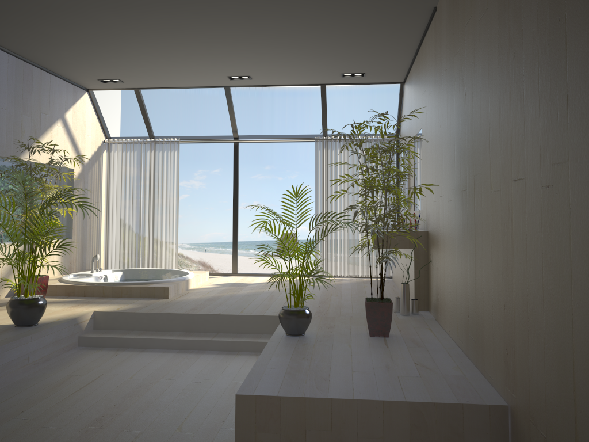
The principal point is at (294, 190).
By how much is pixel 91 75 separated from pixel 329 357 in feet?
16.9

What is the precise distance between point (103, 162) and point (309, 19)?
181 inches

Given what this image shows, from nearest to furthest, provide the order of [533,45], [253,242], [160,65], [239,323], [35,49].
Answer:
[533,45] → [239,323] → [35,49] → [160,65] → [253,242]

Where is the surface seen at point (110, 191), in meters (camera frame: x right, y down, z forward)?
(-2.86, 0.01, 7.91)

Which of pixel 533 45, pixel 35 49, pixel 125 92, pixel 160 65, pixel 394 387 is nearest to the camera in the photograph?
pixel 533 45

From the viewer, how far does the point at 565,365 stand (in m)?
1.84

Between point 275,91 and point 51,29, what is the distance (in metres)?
13.5

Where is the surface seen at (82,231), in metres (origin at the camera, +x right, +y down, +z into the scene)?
(-3.04, 0.58, 7.31)

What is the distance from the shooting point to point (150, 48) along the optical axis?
5604mm

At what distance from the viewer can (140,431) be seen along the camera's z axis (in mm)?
2783

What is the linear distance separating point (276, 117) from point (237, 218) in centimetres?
1086

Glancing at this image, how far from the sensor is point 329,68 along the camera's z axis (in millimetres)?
6362

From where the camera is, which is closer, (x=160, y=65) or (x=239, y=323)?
(x=239, y=323)

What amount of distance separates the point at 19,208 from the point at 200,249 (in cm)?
1229

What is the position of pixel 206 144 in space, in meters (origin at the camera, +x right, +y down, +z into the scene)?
(-3.09, -1.62, 17.82)

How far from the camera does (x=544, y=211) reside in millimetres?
2036

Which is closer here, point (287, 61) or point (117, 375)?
point (117, 375)

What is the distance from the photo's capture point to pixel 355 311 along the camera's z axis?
4.92m

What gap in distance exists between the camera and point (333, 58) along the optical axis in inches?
234

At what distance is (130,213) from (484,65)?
6.23m

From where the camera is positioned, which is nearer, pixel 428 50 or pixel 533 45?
pixel 533 45

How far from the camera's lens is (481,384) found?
2776 mm

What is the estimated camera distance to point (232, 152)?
18.0 metres
